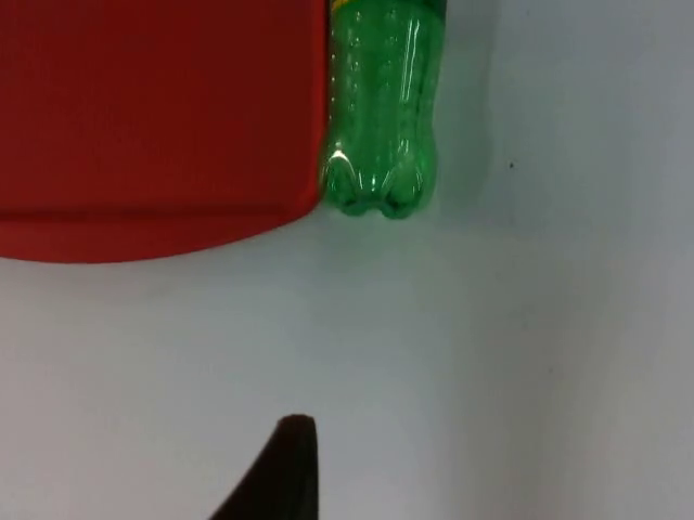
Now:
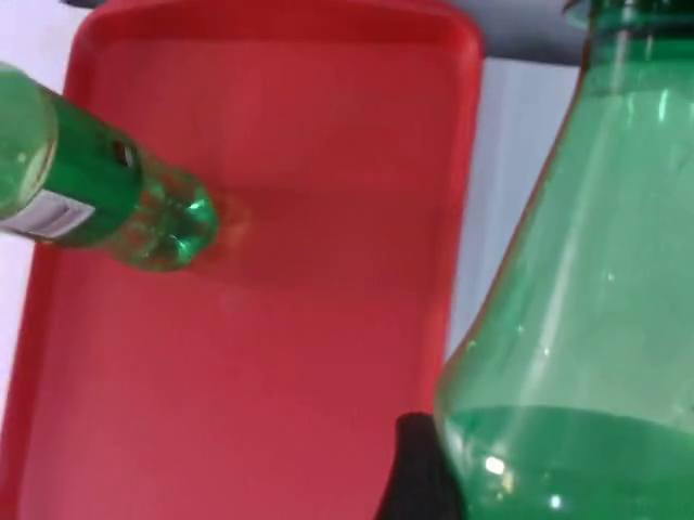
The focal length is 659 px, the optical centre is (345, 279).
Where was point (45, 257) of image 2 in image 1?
out of view
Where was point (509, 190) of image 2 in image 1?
out of view
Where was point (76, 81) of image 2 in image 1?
out of view
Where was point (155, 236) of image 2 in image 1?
out of view
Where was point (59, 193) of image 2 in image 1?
out of view
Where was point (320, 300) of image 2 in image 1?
out of view
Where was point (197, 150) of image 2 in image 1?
out of view
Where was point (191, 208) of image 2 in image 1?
out of view
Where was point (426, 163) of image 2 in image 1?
out of view
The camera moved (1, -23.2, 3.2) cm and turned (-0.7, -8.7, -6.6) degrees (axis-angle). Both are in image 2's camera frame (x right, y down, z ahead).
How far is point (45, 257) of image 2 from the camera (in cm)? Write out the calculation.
Match in image 1: out of view, so can't triangulate
Estimated depth: about 41.1 cm
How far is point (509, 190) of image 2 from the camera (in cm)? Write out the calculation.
Match in image 1: out of view, so can't triangulate
Estimated depth: about 35.8 cm
